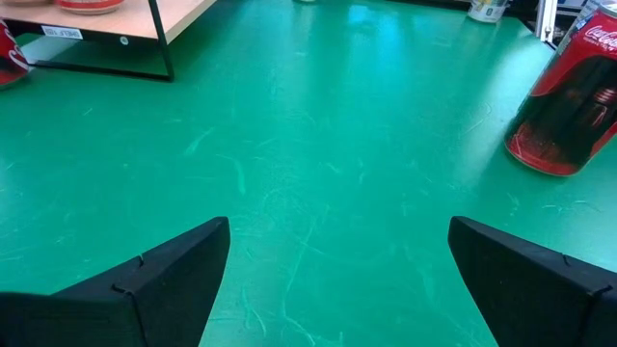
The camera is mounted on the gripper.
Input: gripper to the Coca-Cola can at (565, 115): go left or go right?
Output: right
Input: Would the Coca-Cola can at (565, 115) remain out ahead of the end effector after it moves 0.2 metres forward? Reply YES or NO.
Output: NO.
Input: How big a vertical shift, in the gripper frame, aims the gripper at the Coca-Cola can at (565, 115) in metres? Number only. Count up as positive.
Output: 0.016
